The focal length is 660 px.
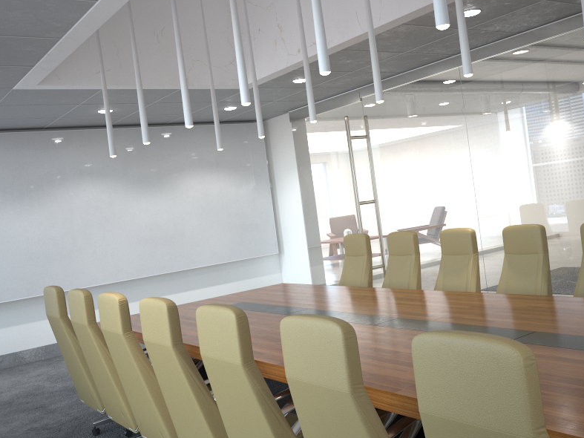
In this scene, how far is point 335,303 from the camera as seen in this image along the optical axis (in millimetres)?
6074

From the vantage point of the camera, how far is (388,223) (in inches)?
390

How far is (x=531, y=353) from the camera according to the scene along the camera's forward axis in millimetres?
1765

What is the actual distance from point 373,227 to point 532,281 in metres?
4.63

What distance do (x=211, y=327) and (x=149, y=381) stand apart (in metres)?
1.42

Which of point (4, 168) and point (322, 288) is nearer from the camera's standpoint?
point (322, 288)

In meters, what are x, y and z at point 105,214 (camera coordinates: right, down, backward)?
(-2.96, -0.08, -10.67)

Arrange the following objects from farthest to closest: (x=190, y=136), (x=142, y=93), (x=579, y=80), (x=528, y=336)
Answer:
(x=190, y=136) → (x=579, y=80) → (x=142, y=93) → (x=528, y=336)

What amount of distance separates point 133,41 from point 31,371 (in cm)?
527

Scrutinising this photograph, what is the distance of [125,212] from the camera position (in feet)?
35.6

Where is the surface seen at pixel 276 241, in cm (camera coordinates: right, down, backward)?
(-29, 42, -1239)

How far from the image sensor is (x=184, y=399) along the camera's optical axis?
153 inches

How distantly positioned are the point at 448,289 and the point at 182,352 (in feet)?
11.4

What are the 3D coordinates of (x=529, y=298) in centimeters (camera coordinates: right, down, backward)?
(184, 61, -503)

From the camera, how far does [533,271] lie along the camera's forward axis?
18.7 ft

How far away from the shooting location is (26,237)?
10.0 metres

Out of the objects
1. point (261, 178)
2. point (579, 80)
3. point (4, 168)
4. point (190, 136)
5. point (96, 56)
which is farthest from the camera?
point (261, 178)

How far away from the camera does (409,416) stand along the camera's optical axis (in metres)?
3.06

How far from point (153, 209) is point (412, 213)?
4.37m

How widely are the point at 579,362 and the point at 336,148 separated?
25.6ft

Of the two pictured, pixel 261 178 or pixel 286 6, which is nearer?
pixel 286 6

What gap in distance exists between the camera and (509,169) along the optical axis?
7948 mm

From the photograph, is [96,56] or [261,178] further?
[261,178]
